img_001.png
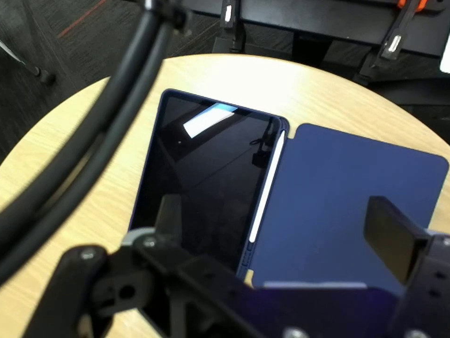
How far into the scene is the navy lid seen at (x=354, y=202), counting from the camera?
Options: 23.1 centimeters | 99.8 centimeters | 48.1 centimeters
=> 48.1 centimeters
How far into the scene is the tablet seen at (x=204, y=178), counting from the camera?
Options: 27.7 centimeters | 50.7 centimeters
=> 50.7 centimeters
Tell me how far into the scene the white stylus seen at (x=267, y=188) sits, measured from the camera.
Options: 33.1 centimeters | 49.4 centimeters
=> 49.4 centimeters
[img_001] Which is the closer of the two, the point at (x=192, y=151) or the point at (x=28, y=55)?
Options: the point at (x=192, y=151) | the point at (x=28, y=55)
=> the point at (x=192, y=151)
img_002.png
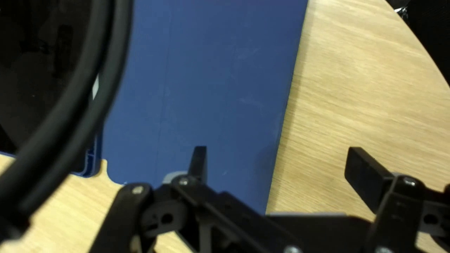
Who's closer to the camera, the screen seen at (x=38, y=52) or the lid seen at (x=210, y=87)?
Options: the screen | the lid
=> the lid
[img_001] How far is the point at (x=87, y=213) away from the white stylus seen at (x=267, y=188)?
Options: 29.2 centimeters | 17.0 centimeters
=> 29.2 centimeters
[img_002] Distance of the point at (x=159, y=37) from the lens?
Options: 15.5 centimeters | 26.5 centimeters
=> 26.5 centimeters
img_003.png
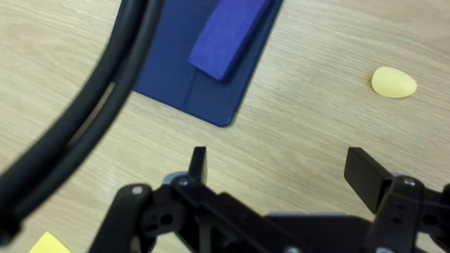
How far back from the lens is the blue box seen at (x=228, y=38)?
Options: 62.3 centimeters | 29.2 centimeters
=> 29.2 centimeters
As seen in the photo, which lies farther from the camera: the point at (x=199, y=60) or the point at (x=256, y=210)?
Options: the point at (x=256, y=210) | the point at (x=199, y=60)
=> the point at (x=256, y=210)
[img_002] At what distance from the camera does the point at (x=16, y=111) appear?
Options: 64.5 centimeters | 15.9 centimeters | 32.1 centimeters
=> 32.1 centimeters
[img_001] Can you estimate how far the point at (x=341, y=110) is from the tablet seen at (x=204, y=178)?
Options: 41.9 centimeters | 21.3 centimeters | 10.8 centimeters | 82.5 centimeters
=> 21.3 centimeters
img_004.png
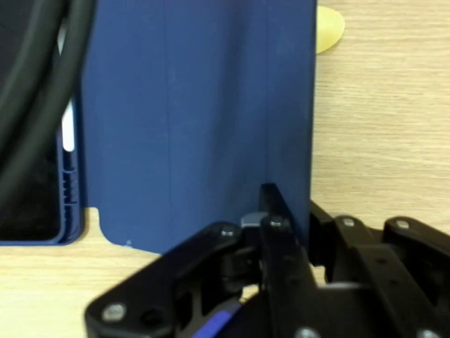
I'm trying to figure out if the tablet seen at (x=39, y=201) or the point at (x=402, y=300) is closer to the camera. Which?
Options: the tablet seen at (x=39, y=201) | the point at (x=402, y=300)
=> the point at (x=402, y=300)
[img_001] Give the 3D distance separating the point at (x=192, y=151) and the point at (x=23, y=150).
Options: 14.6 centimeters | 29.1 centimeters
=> 29.1 centimeters
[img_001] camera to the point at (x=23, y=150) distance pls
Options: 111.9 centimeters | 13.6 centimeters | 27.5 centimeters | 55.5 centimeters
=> 55.5 centimeters
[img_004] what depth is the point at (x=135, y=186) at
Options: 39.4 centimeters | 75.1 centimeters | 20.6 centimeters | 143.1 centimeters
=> 20.6 centimeters
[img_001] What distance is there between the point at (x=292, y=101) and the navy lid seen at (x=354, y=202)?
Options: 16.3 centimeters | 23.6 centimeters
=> 16.3 centimeters
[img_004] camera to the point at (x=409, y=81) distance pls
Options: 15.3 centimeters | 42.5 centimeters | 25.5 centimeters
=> 25.5 centimeters
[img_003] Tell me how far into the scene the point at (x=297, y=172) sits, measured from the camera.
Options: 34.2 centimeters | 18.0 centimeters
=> 34.2 centimeters
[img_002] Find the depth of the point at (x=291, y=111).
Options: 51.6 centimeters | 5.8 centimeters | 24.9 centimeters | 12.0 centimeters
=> 24.9 centimeters
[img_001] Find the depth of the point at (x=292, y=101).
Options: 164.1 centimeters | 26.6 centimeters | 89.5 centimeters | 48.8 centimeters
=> 48.8 centimeters
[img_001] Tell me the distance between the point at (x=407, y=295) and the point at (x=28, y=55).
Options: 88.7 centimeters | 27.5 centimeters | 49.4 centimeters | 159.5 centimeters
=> 159.5 centimeters
